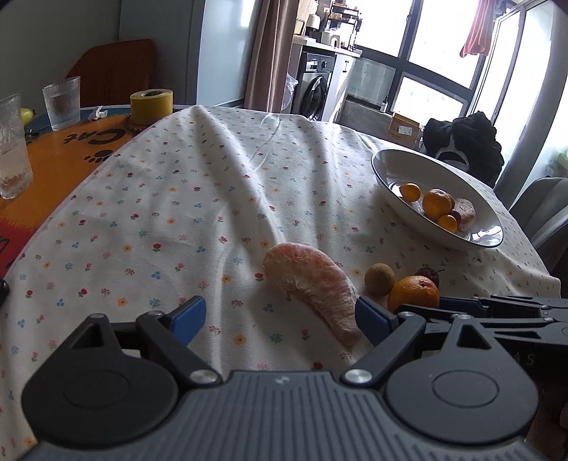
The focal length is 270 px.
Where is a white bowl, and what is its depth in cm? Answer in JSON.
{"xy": [395, 167], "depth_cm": 34.4}
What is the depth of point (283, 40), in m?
0.989
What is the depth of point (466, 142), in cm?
94.1
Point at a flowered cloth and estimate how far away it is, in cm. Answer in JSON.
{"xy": [182, 215], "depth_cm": 22.8}
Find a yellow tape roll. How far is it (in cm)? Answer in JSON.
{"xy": [151, 106], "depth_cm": 36.9}
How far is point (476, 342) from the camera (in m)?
0.070
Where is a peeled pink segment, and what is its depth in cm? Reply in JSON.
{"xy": [298, 268], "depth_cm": 18.4}
